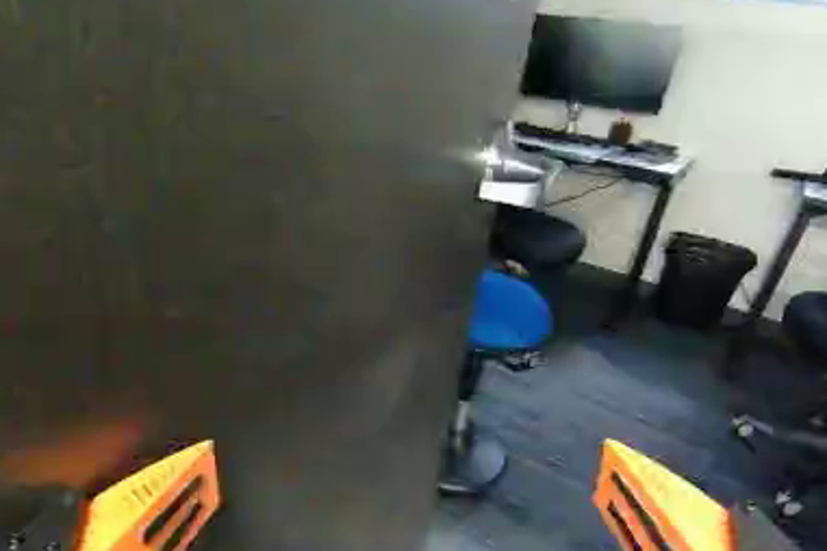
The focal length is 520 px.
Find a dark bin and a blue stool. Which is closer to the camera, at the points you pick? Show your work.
Dark bin: pixel (704, 272), depth: about 242.9 cm
Blue stool: pixel (511, 322), depth: about 121.1 cm
Depths: 121.1 < 242.9
Answer: blue stool
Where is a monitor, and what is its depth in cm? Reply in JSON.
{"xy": [613, 66], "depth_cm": 240.8}
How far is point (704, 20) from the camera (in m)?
2.248
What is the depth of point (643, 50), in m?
2.315
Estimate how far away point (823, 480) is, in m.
1.573
